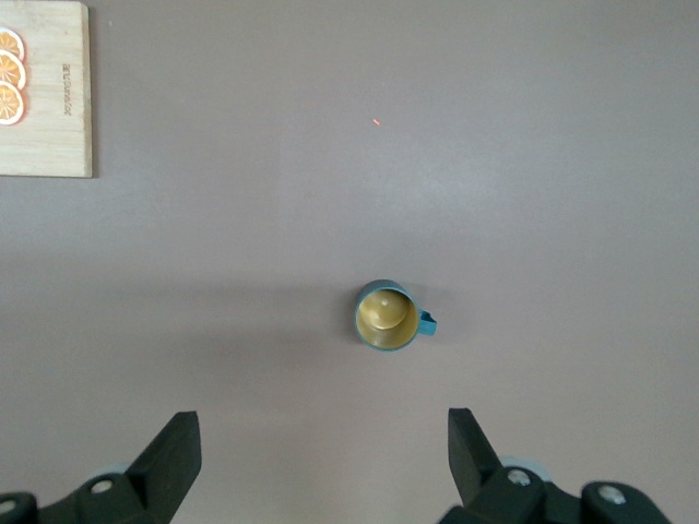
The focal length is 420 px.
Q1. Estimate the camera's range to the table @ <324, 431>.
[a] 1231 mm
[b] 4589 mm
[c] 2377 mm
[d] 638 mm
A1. d

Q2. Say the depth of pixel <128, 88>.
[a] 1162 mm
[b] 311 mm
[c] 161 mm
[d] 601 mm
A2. d

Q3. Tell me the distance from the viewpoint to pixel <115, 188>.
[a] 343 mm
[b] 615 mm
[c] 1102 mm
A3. b

